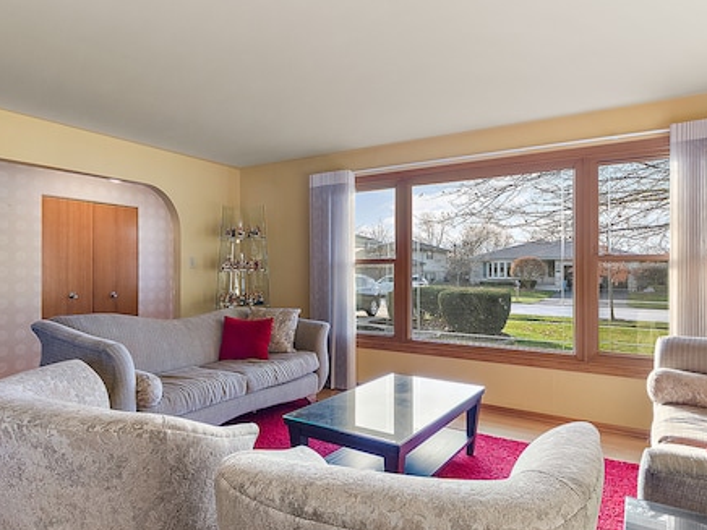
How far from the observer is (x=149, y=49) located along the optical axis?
248cm

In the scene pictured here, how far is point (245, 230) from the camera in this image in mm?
5181

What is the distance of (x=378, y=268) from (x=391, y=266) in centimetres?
15

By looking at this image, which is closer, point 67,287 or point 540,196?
point 540,196

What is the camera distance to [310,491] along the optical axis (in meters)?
0.82

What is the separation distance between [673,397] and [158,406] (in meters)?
2.82

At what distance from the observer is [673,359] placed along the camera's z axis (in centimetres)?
290

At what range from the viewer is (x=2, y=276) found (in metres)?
4.34

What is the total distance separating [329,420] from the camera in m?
2.39

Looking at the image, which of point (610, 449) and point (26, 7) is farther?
point (610, 449)

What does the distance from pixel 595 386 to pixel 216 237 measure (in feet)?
12.6

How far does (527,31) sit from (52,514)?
9.19 ft

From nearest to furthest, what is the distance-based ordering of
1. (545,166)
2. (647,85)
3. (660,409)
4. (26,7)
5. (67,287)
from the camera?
1. (26,7)
2. (660,409)
3. (647,85)
4. (545,166)
5. (67,287)

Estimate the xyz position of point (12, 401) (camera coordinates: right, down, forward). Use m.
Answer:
(-1.03, 0.41, 1.32)

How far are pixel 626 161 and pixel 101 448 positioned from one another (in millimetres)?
3920

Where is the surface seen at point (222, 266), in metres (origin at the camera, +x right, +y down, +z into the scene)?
(-1.43, 0.02, 5.03)

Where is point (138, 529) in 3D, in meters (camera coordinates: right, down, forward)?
(-0.63, 0.77, 1.31)

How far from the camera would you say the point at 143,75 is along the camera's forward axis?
2794 mm

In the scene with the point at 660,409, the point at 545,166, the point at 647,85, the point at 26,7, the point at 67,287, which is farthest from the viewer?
the point at 67,287

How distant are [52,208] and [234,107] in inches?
109

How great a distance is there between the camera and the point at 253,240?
5.22 meters

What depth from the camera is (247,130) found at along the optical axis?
3.96m

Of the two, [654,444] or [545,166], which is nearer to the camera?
[654,444]
